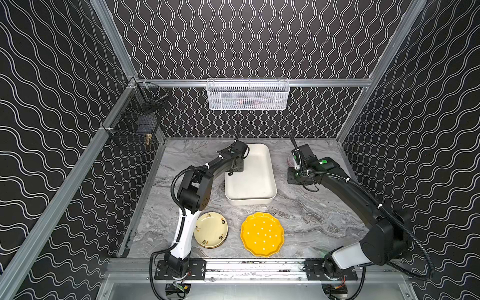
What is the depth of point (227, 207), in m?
0.936
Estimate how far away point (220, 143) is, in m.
1.211
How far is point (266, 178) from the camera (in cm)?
103.6
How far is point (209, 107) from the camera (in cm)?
94.5
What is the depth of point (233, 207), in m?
0.934
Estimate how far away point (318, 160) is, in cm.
60.1
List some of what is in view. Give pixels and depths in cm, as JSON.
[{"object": "yellow dotted scalloped plate", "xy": [264, 228], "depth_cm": 85.9}]
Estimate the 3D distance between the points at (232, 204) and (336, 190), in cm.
52.0
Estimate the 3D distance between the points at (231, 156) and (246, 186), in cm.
30.0
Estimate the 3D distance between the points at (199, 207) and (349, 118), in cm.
102.5
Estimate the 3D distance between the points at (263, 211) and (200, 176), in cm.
43.6
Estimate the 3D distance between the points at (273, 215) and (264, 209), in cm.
5.7
